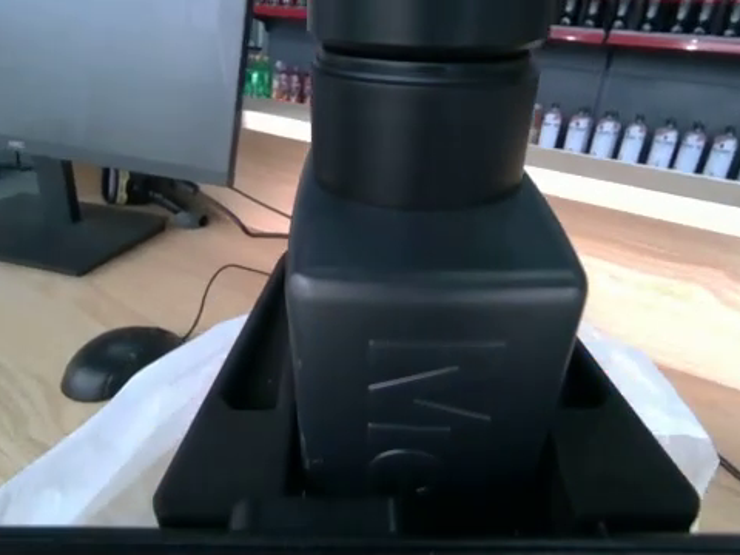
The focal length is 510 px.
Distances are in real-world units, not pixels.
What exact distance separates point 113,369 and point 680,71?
79.09 inches

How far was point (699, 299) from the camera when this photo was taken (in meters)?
0.433

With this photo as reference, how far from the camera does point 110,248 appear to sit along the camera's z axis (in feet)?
1.780

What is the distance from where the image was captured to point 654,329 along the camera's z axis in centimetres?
46.2

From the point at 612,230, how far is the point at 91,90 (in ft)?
1.681

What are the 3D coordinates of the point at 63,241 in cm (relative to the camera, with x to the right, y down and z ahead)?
(-33.8, -4.0, 54.4)

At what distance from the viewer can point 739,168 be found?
1697 mm

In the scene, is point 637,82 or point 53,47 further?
point 637,82

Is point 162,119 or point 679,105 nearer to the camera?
point 162,119

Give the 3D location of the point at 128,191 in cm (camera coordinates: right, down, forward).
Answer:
(-33.5, -11.8, 68.7)

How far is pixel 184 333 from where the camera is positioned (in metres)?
0.425

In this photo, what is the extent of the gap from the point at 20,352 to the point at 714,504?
492 millimetres

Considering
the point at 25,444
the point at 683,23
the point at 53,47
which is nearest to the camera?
the point at 25,444

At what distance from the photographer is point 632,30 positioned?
5.229 feet

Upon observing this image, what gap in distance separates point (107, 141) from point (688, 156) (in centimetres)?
177.7

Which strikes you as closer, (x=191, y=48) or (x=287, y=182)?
(x=191, y=48)

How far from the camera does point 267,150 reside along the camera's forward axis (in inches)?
24.08

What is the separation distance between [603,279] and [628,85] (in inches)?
65.79

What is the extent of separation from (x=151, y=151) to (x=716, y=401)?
1.818ft

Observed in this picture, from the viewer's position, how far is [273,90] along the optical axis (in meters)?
2.083

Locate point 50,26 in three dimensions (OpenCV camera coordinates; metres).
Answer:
(-0.316, -0.248, 0.485)

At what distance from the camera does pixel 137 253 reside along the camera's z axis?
0.562m

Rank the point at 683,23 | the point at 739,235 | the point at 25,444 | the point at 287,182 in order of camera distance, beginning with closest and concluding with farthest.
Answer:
the point at 25,444 < the point at 739,235 < the point at 287,182 < the point at 683,23
